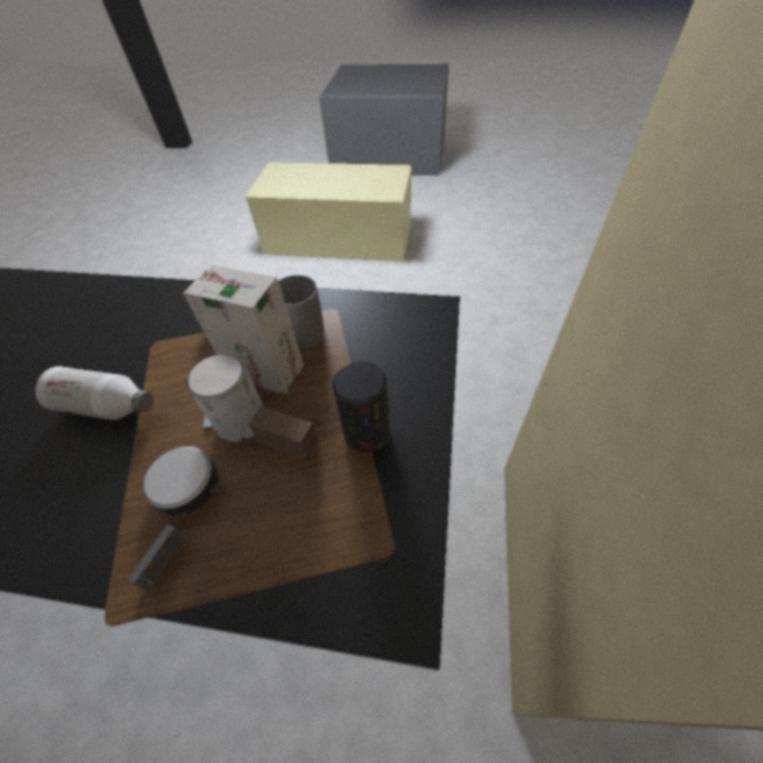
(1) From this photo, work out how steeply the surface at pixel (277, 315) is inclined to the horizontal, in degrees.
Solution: 90
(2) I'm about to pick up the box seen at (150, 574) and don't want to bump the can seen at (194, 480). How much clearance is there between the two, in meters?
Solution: 0.021
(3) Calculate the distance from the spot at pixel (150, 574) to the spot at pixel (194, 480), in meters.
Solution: 0.110
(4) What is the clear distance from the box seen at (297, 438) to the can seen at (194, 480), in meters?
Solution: 0.063
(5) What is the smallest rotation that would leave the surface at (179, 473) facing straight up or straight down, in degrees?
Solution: 0
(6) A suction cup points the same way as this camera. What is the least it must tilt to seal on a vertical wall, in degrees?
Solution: 52
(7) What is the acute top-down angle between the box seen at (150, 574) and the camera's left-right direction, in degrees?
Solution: 67
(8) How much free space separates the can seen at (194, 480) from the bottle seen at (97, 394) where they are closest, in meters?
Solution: 0.091
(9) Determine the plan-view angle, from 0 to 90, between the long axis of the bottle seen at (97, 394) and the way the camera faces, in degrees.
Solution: 75
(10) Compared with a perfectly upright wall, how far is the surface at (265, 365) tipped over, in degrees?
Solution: 0
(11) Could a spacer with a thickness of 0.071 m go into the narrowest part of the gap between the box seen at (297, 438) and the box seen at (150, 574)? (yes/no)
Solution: yes
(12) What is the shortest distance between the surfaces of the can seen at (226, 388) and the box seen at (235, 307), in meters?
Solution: 0.027
